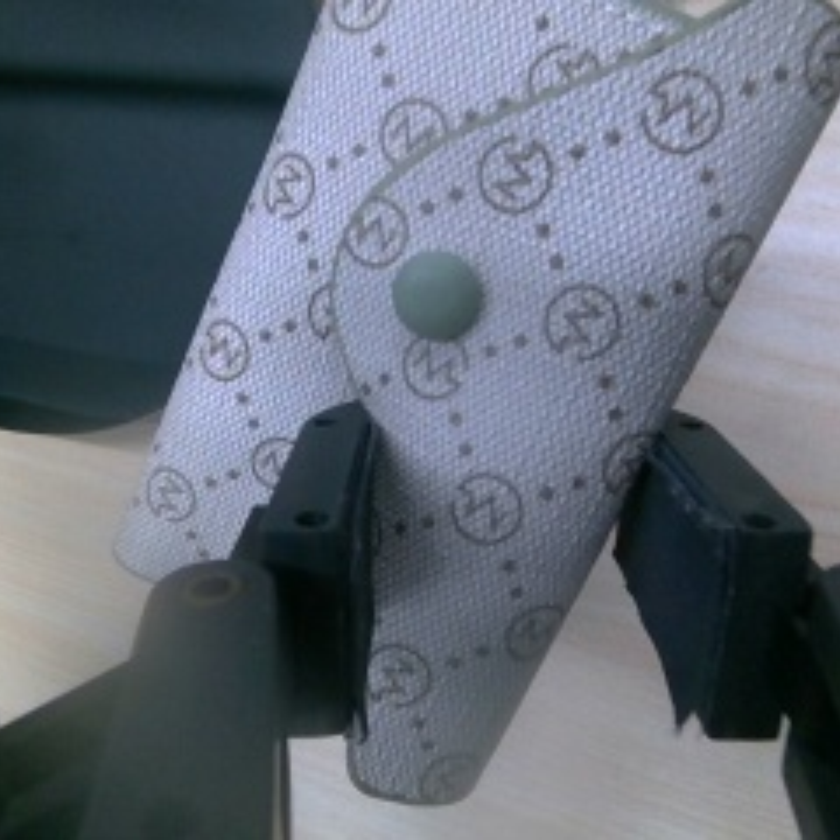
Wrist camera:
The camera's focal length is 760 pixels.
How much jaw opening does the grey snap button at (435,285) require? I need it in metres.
0.010 m

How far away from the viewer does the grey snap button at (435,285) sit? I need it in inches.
3.4 in

